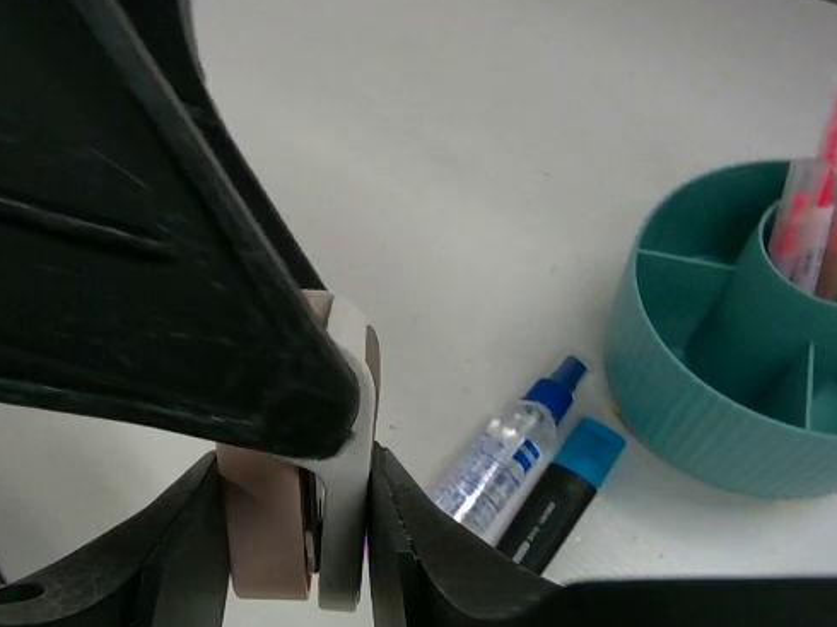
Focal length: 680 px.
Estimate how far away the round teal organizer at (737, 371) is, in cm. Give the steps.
Real size ≈ 15.7 cm
Opposite edges: (736, 166), (736, 491)
Size in pixels = 491 - 166 = 325 px
Depth = focal length · real size / size in pixels = 680 · 15.7 / 325 = 32.8 cm
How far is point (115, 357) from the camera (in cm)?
9.1
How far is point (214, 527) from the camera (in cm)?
12.3
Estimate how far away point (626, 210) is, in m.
0.434
